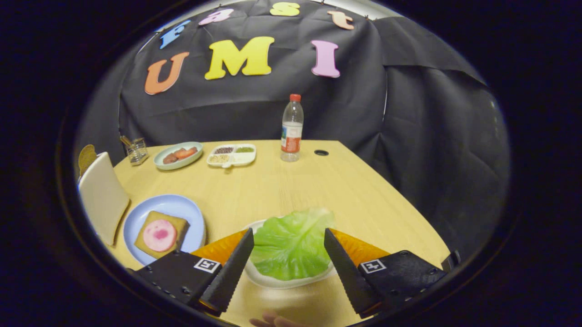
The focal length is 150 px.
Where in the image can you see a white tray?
(273, 280)

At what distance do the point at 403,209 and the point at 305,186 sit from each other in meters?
0.26

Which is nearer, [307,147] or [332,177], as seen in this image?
[332,177]

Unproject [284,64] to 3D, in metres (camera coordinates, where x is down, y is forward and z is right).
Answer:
(-0.592, 0.563, -0.055)

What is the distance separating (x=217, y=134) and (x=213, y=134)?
1.8 centimetres

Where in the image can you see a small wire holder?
[136,150]

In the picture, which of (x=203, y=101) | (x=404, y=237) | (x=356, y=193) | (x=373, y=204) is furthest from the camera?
(x=203, y=101)

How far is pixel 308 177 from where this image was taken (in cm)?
39.1

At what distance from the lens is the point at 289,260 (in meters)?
0.15

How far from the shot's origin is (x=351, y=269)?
0.221ft

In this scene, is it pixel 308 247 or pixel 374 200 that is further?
pixel 374 200

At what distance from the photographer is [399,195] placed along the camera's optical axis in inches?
12.78

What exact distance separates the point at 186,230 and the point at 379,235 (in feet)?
1.12

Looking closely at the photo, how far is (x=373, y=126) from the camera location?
77.7 cm

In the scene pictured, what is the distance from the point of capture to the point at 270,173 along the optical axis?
400mm

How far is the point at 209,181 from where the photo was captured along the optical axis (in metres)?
0.33

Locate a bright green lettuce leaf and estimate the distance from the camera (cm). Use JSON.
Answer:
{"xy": [292, 244], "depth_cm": 17.5}

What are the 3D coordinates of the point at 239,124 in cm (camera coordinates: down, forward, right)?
(-24.4, 68.0, -28.2)

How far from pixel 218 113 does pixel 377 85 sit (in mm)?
918

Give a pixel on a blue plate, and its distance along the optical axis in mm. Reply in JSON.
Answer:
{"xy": [191, 213], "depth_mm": 201}

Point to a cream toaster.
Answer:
[102, 196]

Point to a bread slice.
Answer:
(86, 157)

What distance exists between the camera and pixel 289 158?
46.4 centimetres
